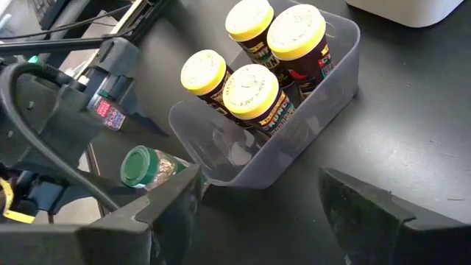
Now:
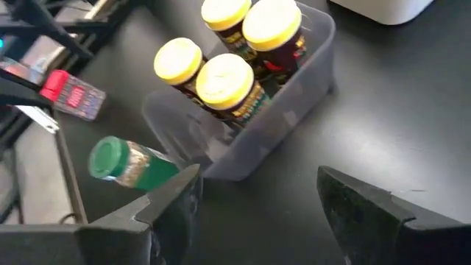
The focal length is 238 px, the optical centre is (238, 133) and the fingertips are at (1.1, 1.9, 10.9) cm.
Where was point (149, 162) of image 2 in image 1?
[176, 170]
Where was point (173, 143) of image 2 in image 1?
[198, 152]
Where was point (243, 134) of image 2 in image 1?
[268, 143]
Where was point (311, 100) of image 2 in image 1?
[336, 107]
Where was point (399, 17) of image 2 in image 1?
[427, 19]
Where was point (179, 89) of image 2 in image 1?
[204, 99]
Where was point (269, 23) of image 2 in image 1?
[294, 32]
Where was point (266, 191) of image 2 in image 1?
[290, 199]
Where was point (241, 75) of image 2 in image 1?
[267, 85]
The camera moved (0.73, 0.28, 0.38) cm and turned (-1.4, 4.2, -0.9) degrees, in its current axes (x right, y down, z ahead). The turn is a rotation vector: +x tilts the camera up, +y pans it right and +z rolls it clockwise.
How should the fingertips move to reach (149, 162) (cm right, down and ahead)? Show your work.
Same point in image 1: (176, 170)
Lens distortion: small
With the camera's turn undone = (176, 170) rotated by (1.4, -4.2, 0.9) degrees = (157, 164)
Shift in x = 157 - 149 = 8 px, too small to triangulate
Depth: about 26.2 cm
Right of the camera = (x - centre x) * depth / focal length = (149 - 238) * 26.2 / 238 = -9.8 cm
Down from the camera = (y - centre y) * depth / focal length = (162 - 133) * 26.2 / 238 = 3.2 cm
Offset = (right, down, depth) - fingertips = (-9.8, 3.2, 26.2) - (1.1, 1.9, 10.9) = (-10.9, 1.3, 15.3) cm
If I closed now, would that point be between the fingertips? no
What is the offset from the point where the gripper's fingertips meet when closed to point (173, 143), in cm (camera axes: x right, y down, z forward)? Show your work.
Same point in image 1: (198, 152)
Lens distortion: small
With the camera's turn undone = (198, 152) rotated by (1.4, -4.2, 0.9) degrees = (180, 146)
Shift in x = 180 - 173 = 7 px, too small to triangulate
Depth: about 26.4 cm
Right of the camera = (x - centre x) * depth / focal length = (173 - 238) * 26.4 / 238 = -7.2 cm
Down from the camera = (y - centre y) * depth / focal length = (143 - 133) * 26.4 / 238 = 1.1 cm
Offset = (right, down, depth) - fingertips = (-7.2, 1.1, 26.4) - (1.1, 1.9, 10.9) = (-8.3, -0.8, 15.5) cm
If I closed now, would that point be between the fingertips? no
